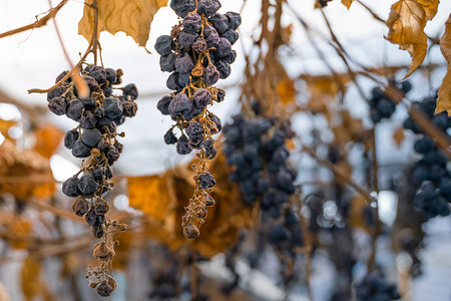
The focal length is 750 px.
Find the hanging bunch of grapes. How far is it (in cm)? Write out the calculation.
Position in the image: (95, 156)
Opposite edges: (91, 65), (101, 294)
Span in the image = √((101 - 91)² + (294 - 65)²) = 229 px
Physical span ≈ 20.0 cm
Depth = focal length · physical span / span in the image = 750 · 20.0 / 229 = 65.5 cm
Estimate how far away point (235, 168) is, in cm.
95.3
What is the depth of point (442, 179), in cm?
84.9
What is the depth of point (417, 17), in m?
0.707
